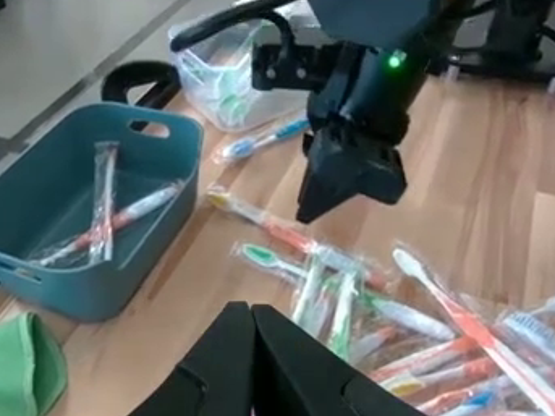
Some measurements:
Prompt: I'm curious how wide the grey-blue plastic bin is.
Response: Roughly 22 cm.

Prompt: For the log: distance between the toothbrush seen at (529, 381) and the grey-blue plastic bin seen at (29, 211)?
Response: They're about 41 cm apart.

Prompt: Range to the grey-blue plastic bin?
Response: 48 cm or so.

